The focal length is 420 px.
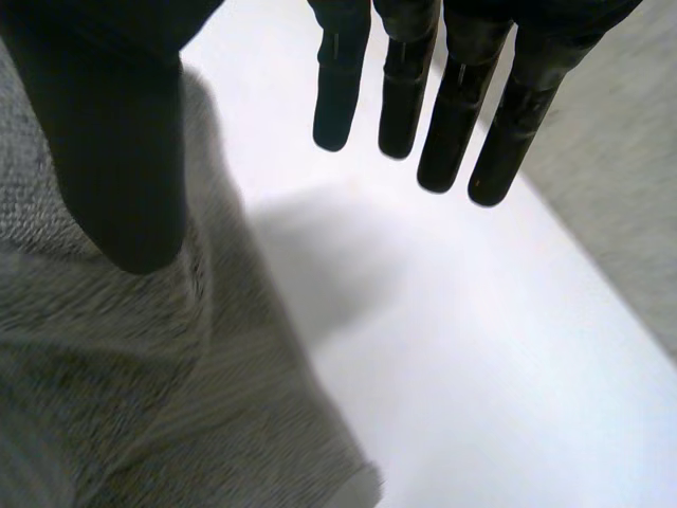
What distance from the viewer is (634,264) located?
527 millimetres

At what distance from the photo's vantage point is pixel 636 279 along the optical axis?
53.2 cm

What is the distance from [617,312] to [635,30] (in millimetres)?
318

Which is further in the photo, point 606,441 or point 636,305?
point 636,305

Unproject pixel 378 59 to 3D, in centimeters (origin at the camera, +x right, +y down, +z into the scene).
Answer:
(4.9, -21.7, 47.3)

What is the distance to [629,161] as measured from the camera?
498 mm

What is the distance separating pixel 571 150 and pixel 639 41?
0.432ft

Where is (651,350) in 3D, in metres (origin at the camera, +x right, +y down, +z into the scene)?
(0.365, 0.116, 0.476)

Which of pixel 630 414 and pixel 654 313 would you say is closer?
pixel 630 414

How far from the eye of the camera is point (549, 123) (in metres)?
0.540

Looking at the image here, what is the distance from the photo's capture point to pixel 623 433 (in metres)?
0.364

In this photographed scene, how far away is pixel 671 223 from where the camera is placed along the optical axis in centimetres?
49.1

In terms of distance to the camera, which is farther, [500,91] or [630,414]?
[500,91]

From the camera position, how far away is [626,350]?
44.5 cm

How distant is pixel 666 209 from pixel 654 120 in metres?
0.105

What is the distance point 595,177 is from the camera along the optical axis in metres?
0.527

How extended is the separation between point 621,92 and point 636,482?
16.21 inches

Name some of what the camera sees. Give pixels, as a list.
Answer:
- towel (106, 370)
